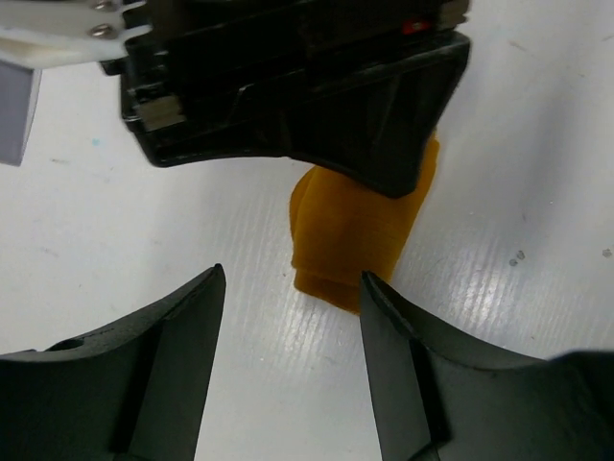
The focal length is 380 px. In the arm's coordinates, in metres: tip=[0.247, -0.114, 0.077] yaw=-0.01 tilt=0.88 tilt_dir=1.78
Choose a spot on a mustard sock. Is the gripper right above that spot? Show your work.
Mustard sock: at (348, 230)
Spot straight below the gripper: (309, 269)
Offset right in the image ≈ 0.019 m
Offset up in the image ≈ 0.018 m
Image right, in the arm's axes = (cos(yaw), sin(yaw)) = (cos(-0.01), sin(-0.01)) = (1.000, -0.010)
Image up, in the arm's axes = (-sin(yaw), cos(yaw)) = (0.010, 1.000)
Move = offset right × image right + offset up × image up = 0.019 × (1.000, -0.010) + 0.018 × (0.010, 1.000) = (0.019, 0.018) m
Goal = tip + move = (0.247, -0.114) + (0.019, 0.018) = (0.266, -0.096) m
Length of the move = √(0.019² + 0.018²) = 0.026 m
Lined up (within 0.02 m)? 0.026 ≥ 0.02, so no
